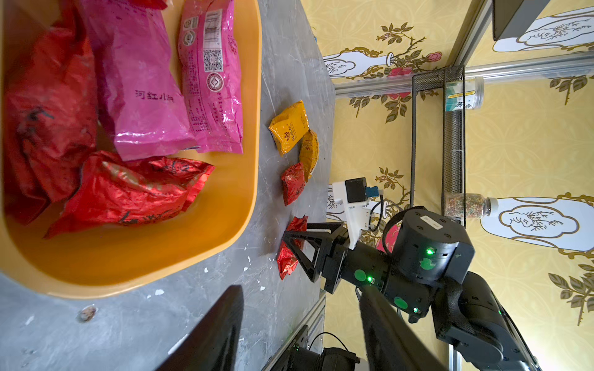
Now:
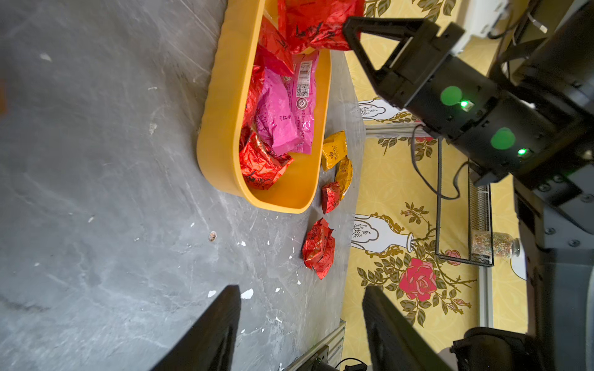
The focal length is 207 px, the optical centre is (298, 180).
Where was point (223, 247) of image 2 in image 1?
[118, 315]
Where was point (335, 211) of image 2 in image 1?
[301, 194]
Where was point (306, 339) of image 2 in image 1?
[280, 334]
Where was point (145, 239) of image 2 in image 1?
out of view
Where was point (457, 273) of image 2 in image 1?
hidden
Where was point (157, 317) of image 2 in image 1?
out of view
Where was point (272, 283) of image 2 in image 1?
hidden
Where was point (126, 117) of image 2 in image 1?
out of view
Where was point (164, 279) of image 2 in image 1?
out of view
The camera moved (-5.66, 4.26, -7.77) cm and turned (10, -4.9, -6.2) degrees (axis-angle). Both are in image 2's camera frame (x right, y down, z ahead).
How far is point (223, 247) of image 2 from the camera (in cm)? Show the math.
Same point in image 1: (118, 315)
Lens distortion: small, but non-square pixels can throw off triangulation
Estimated depth ≈ 23.6 cm
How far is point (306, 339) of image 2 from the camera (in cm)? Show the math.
Same point in image 1: (280, 334)
Lens distortion: small, but non-square pixels can throw off triangulation
Estimated depth ≈ 46.2 cm
